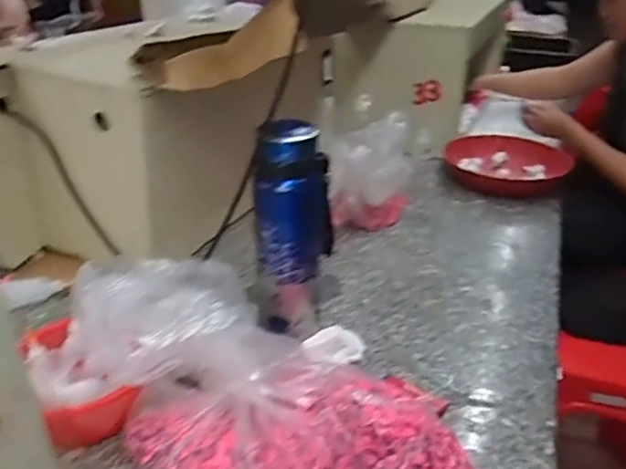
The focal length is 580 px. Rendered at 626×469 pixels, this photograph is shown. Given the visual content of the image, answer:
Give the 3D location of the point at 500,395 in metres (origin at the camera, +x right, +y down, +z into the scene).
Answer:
(0.211, 0.182, 0.648)

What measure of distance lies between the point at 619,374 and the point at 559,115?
564 millimetres

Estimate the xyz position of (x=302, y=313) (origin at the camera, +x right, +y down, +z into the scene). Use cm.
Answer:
(-1.2, 9.7, 70.7)

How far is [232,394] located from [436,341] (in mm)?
295

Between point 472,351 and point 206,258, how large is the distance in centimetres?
34.7

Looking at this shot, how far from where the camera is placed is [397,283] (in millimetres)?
855

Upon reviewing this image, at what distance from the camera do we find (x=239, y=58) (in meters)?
0.621

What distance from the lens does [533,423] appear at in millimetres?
613

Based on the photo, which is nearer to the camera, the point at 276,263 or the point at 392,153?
the point at 276,263

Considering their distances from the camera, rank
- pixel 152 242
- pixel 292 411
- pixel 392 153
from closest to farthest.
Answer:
1. pixel 292 411
2. pixel 152 242
3. pixel 392 153

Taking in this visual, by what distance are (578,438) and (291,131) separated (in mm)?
1288

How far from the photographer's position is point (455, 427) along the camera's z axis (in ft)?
1.984

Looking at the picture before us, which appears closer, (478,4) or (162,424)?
(162,424)

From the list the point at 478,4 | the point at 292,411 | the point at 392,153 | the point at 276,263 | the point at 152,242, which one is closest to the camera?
the point at 292,411

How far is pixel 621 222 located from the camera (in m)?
1.336

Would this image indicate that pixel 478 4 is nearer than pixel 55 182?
No

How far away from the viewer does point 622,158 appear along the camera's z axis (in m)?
1.239

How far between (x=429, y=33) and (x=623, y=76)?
0.501m

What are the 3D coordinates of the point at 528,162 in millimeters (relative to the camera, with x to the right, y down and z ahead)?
(447, -149, 1192)

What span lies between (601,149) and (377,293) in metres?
0.734

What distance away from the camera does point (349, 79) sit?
1.245 meters

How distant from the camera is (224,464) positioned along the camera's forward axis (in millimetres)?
532

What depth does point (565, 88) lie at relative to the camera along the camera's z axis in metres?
1.443
